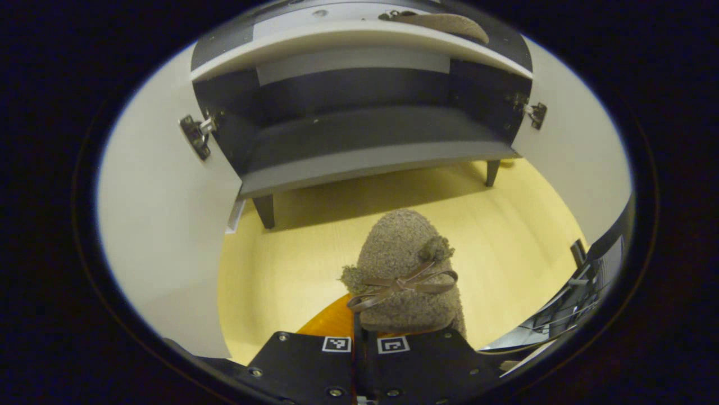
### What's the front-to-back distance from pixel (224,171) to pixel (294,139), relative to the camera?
It's 9.9 cm farther away.

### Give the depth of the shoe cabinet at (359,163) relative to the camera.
Depth: 20.1 cm.

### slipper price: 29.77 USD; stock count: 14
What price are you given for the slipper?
The slipper price is 29.77 USD.

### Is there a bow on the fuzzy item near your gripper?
Yes, there is a bow.

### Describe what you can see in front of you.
A small cabinet with a dark interior, white doors and short dark legs stands open on a pale yellow surface. In front of it, a fuzzy brownish-grey slipper with a bow is at your black gripper. Another similar-coloured item rests on top of the cabinet.

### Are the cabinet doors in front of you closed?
No, they're open.

